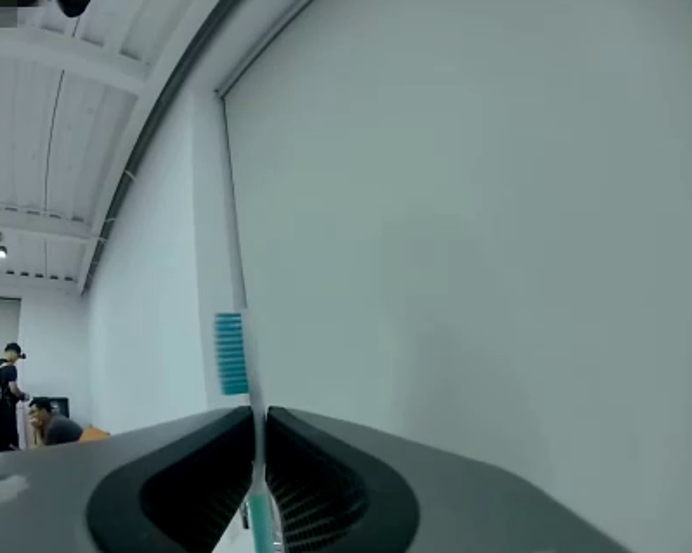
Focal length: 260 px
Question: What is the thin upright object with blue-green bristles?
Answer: It is a toothbrush.

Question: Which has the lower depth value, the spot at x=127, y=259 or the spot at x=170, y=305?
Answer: The spot at x=170, y=305.

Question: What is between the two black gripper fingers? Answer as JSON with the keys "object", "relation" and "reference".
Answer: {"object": "toothbrush", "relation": "between", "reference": "black gripper fingers"}

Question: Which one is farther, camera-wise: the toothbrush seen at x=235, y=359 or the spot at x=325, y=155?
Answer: The spot at x=325, y=155.

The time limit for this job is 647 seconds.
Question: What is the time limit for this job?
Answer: The time limit is 647 seconds.

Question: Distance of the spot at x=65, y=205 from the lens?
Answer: 1553 millimetres.

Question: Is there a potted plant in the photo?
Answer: No, there isn't.

